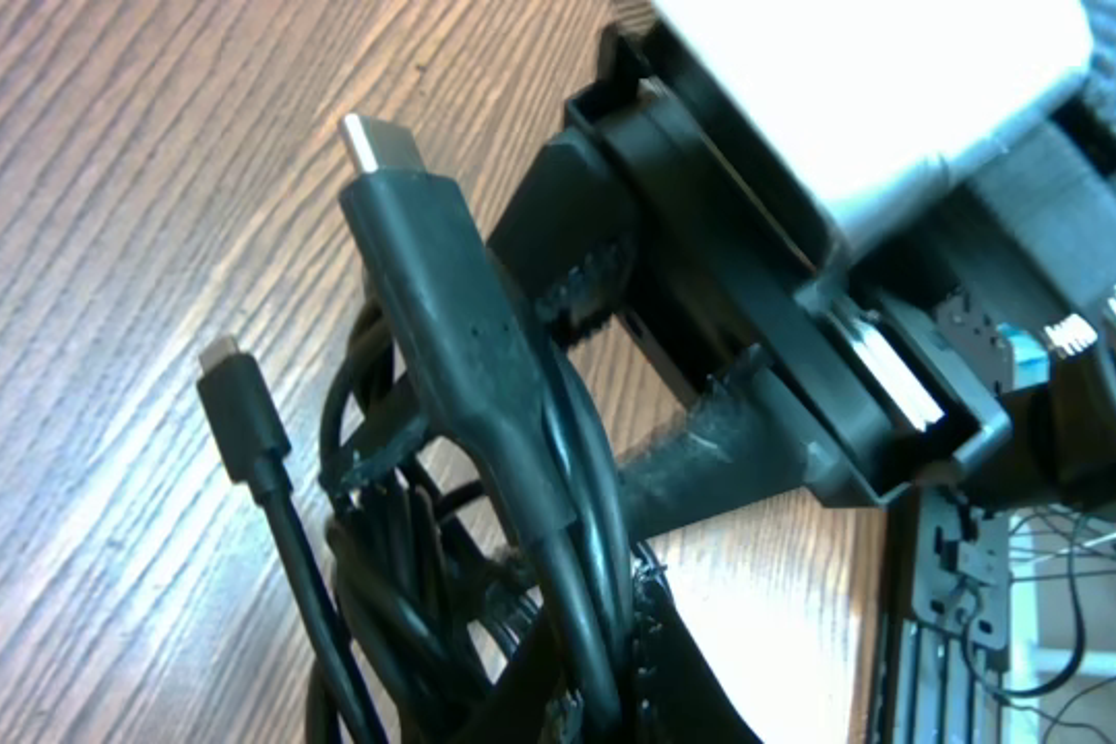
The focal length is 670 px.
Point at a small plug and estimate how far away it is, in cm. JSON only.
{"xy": [253, 443], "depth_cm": 12.3}
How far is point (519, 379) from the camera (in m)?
0.08
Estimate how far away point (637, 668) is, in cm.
6.9
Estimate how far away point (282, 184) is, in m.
0.30
